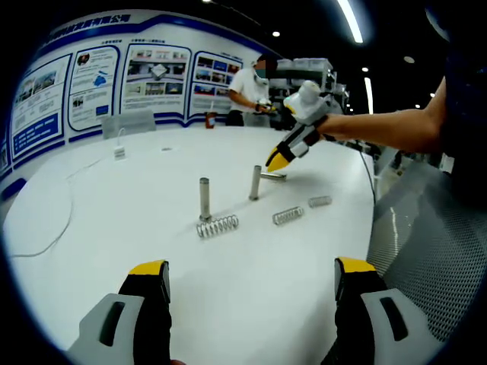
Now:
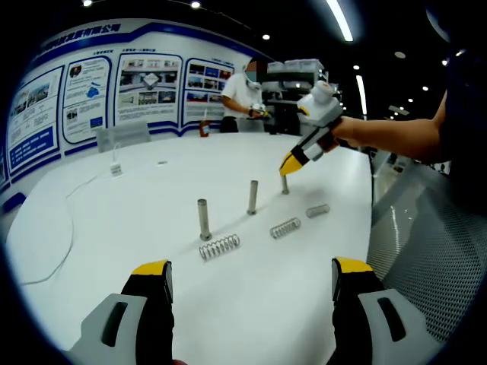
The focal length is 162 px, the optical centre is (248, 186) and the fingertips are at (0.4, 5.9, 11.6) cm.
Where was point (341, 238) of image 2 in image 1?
[342, 231]
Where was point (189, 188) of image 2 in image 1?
[192, 173]
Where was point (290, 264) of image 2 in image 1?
[291, 251]
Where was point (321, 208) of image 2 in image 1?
[323, 200]
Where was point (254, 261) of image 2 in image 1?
[254, 244]
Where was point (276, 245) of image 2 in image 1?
[277, 233]
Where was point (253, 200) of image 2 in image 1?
[255, 186]
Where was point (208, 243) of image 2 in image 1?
[206, 222]
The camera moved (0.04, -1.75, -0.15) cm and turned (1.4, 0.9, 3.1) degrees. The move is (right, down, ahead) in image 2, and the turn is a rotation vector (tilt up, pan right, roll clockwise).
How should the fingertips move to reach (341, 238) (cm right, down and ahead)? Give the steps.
In image 1: (342, 231)
Lens distortion: too large to triangulate
Depth by eye ≈ 21.9 cm
Right of the camera ≈ 14.8 cm
Down from the camera ≈ 8.3 cm
Offset = (right, down, depth) − fingertips = (14.8, 8.3, 21.9) − (0.4, 5.9, 11.6) = (14.4, 2.4, 10.3) cm
Between the fingers? no
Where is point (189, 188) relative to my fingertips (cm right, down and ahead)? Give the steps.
In image 1: (192, 173)
Lens distortion: small
Without the rotation = (192, 173) rotated by (-1.4, -0.9, -3.1) degrees = (189, 180)
Parallax in y = 180 − 188 = -8 px, too small to triangulate
Depth by eye ≈ 33.9 cm
Right of the camera ≈ -13.0 cm
Down from the camera ≈ 0.4 cm
Offset = (right, down, depth) − fingertips = (-13.0, 0.4, 33.9) − (0.4, 5.9, 11.6) = (-13.4, -5.5, 22.3) cm
Between the fingers? no
